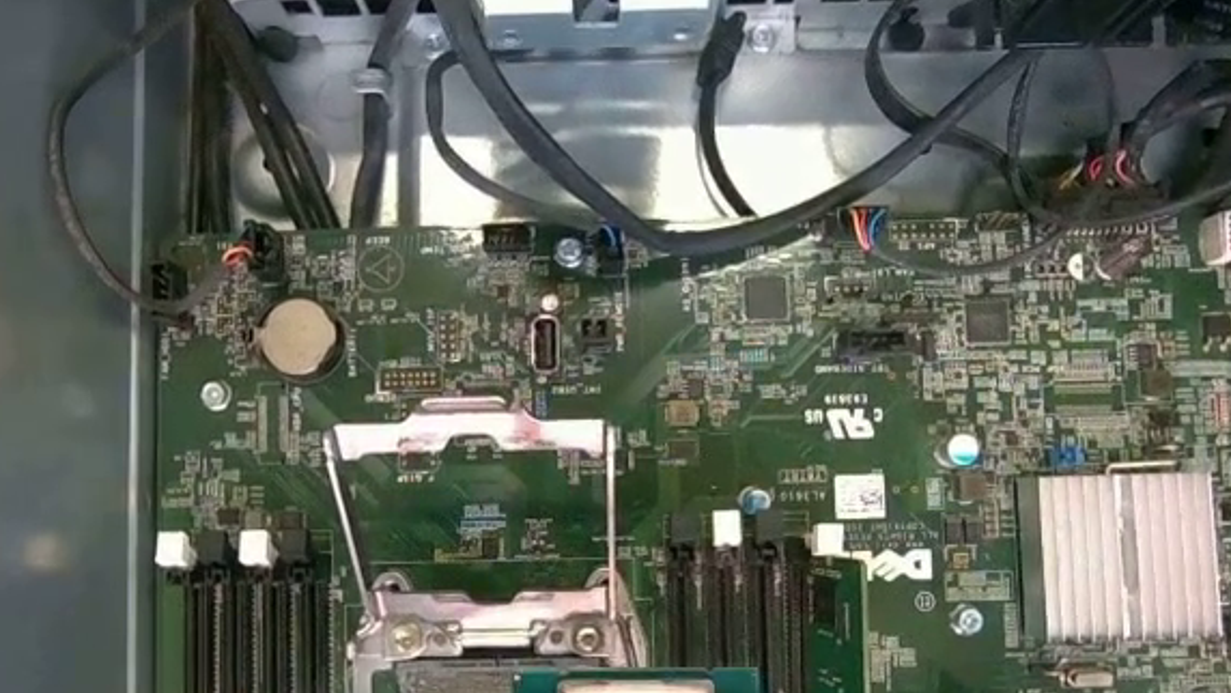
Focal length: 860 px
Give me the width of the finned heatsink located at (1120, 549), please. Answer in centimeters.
~5 cm
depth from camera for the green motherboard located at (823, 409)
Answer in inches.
~9 in
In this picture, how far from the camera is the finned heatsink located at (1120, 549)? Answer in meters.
~0.21 m
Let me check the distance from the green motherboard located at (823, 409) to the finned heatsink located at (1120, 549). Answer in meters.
~0.08 m
